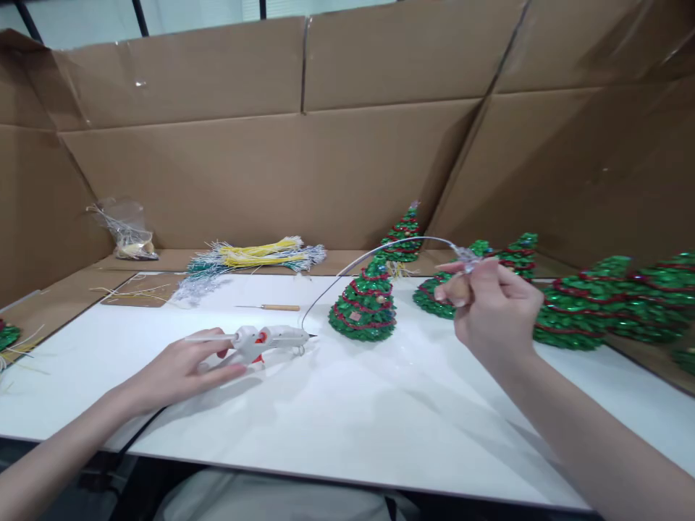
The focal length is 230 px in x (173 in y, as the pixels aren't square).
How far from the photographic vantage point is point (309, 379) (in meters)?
0.299

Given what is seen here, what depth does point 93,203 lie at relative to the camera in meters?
0.441

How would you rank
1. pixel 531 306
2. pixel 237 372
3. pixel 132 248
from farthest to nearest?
1. pixel 132 248
2. pixel 531 306
3. pixel 237 372

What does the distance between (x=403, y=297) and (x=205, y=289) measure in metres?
0.408

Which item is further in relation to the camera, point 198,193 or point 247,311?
point 198,193

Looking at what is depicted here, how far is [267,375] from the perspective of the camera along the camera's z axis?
0.943 feet

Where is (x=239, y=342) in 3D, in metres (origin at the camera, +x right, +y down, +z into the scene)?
(-0.116, 0.124, 0.233)

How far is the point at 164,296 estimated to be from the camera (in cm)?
37.9

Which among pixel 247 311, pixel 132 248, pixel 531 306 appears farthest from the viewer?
pixel 132 248

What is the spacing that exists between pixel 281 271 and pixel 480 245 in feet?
1.185

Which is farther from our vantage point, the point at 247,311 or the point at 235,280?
the point at 235,280

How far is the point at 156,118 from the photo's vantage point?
464 millimetres

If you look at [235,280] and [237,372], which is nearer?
[237,372]

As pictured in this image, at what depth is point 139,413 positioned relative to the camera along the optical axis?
0.160 meters

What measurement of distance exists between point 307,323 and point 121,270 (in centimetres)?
53.5

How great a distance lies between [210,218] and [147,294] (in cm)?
31.5

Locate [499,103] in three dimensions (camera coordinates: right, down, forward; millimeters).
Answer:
(264, -395, 563)

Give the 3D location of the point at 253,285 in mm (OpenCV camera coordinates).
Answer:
(-203, 77, 477)

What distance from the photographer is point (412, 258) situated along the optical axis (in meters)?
0.685

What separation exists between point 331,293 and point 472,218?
467 mm

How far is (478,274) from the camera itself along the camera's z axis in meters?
0.276

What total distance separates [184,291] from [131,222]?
39.2 cm

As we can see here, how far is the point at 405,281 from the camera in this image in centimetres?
57.9
